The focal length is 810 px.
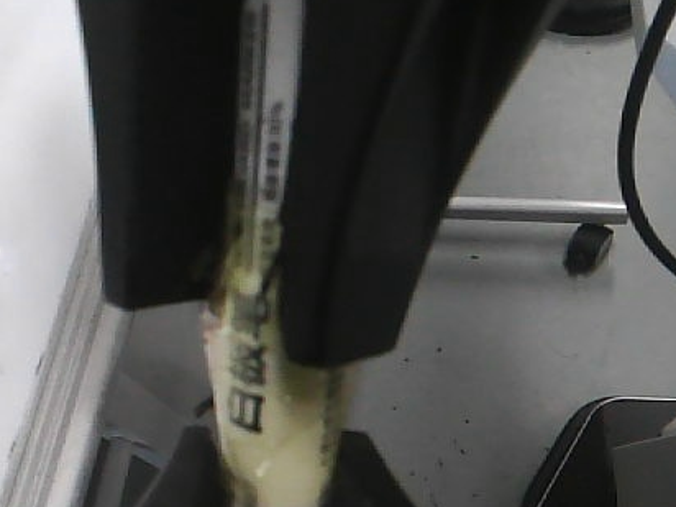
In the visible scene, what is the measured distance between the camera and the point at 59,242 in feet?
0.698

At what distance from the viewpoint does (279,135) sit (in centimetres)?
8.2

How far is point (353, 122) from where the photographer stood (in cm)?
7.7

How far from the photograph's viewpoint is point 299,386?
90 mm

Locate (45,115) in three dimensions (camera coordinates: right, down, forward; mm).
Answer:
(-81, -38, 220)

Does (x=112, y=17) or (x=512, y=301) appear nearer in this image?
(x=112, y=17)

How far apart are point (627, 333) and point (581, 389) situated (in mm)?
86

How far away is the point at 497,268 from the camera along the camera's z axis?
1.001m

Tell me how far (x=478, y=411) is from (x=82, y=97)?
0.785 metres

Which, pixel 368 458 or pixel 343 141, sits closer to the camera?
pixel 343 141

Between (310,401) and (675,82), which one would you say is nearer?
(310,401)

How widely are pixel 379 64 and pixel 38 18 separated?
18.4cm

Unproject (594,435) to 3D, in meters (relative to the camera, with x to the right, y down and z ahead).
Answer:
(0.272, 0.194, 0.889)

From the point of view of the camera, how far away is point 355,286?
0.086 meters

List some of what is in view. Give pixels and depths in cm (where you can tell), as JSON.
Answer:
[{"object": "black cable", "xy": [629, 135]}, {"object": "caster wheel", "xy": [588, 246], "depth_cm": 99.6}, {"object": "marker", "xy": [256, 392], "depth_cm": 9.0}]

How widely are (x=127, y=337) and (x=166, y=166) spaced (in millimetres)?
132

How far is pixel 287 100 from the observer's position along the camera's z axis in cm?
8.1

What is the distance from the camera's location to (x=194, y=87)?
86mm
